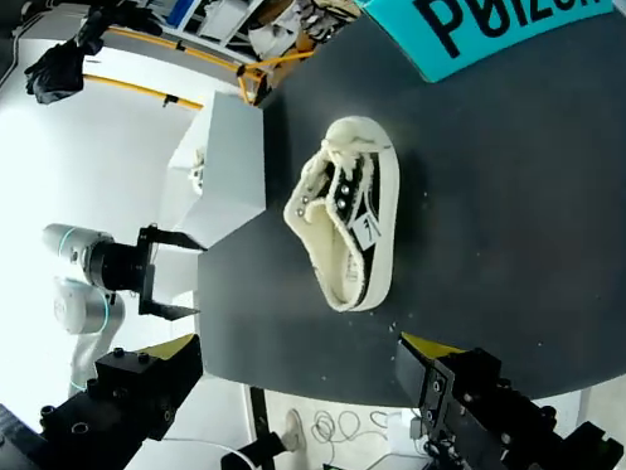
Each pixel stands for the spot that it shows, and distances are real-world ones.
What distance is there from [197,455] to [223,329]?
55.77 inches

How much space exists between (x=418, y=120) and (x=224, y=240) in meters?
0.530

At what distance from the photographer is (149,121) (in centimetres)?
152.9

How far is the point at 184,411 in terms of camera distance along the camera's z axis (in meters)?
1.242

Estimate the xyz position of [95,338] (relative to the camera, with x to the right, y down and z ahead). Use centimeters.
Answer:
(-44.6, 20.8, 37.8)

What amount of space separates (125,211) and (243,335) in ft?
4.437

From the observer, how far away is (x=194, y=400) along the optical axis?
1319 mm

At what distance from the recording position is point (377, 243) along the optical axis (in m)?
0.297

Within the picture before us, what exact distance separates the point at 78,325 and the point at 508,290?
0.648 m

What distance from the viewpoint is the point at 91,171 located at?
1208 millimetres

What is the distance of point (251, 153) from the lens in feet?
1.818

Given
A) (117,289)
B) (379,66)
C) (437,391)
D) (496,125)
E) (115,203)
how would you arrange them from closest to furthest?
(437,391) < (496,125) < (117,289) < (379,66) < (115,203)

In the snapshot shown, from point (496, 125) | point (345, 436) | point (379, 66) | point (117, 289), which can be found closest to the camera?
point (496, 125)

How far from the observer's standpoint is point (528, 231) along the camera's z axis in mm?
201

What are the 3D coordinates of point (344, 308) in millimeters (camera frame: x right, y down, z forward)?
(37, 84, 297)

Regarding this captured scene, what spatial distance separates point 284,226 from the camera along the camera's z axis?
48.6 centimetres

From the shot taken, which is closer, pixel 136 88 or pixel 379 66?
pixel 379 66

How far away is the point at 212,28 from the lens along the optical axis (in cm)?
158.8

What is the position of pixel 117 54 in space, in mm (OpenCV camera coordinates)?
(-1506, -1462, 1297)

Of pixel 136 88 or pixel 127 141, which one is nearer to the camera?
pixel 136 88

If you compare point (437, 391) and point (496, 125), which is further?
point (496, 125)

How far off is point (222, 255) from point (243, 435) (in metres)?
1.574

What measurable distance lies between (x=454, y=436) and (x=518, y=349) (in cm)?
21.8
